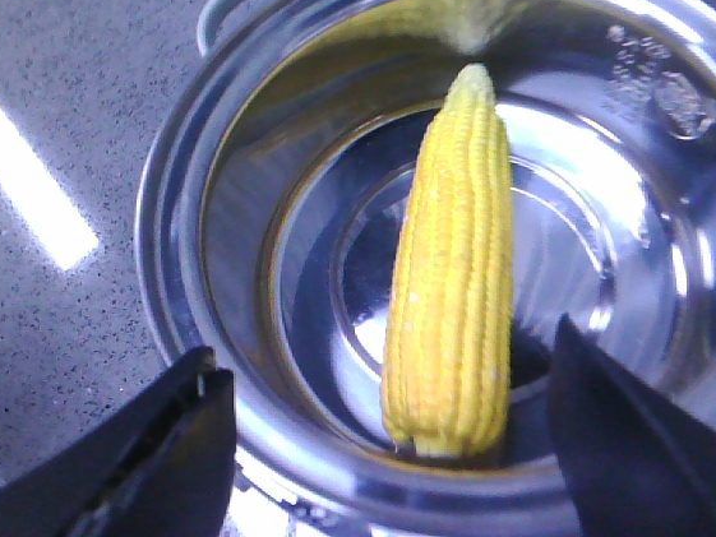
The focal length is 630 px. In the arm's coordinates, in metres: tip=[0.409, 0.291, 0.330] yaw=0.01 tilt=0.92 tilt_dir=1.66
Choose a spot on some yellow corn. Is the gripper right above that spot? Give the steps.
Yellow corn: pixel (457, 271)
Spot straight below the gripper: (423, 471)
Offset right in the picture ≈ 0.016 m
Offset up in the picture ≈ 0.072 m
Picture right, in the arm's axes = (cos(yaw), sin(yaw)) = (cos(0.01), sin(0.01)) = (1.000, 0.010)
Picture up, in the arm's axes = (-sin(yaw), cos(yaw)) = (-0.010, 1.000)
Move = offset right × picture right + offset up × picture up = 0.016 × (1.000, 0.010) + 0.072 × (-0.010, 1.000) = (0.015, 0.072) m
Target = tip + move = (0.409, 0.291) + (0.015, 0.072) = (0.424, 0.363) m
Length of the move = √(0.015² + 0.072²) = 0.074 m
Lined up (within 0.02 m)? 0.074 ≥ 0.02, so no
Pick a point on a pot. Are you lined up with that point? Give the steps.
Pot: pixel (226, 116)
Spot straight below the gripper: (423, 471)
Offset right in the picture ≈ -0.073 m
Offset up in the picture ≈ 0.138 m
Picture right, in the arm's axes = (cos(yaw), sin(yaw)) = (cos(0.01), sin(0.01)) = (1.000, 0.010)
Picture up, in the arm's axes = (-sin(yaw), cos(yaw)) = (-0.010, 1.000)
Move = offset right × picture right + offset up × picture up = -0.073 × (1.000, 0.010) + 0.138 × (-0.010, 1.000) = (-0.074, 0.137) m
Target = tip + move = (0.409, 0.291) + (-0.074, 0.137) = (0.335, 0.428) m
Length of the move = √((-0.074)² + 0.137²) = 0.156 m
Lined up (within 0.02 m)? 0.156 ≥ 0.02, so no
